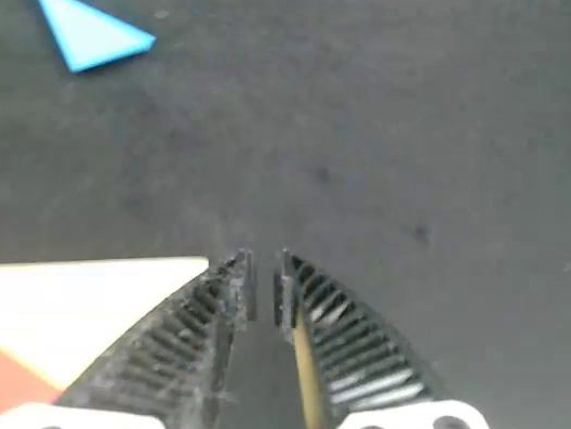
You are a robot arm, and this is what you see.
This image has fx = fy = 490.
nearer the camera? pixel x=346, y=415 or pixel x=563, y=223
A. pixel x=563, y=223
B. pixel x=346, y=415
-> B
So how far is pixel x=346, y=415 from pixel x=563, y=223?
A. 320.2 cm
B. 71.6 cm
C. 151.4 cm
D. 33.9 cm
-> D
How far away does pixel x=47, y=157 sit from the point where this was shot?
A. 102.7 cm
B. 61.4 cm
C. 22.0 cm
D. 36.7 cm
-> C
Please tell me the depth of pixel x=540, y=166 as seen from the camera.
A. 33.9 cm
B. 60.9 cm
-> A
